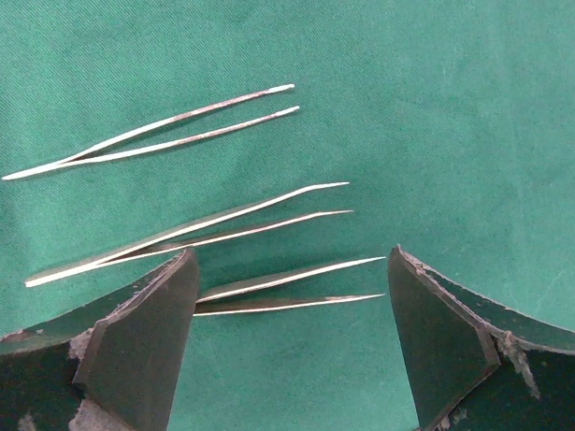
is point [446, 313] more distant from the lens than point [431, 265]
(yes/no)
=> No
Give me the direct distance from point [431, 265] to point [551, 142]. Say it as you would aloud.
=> Eight centimetres
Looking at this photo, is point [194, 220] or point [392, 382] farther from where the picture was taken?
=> Point [392, 382]
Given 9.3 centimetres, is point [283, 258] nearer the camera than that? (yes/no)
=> No
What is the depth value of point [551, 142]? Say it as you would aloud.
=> Eighteen centimetres
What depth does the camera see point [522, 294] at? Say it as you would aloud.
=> Twenty centimetres
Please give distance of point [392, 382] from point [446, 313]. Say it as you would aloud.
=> Twelve centimetres
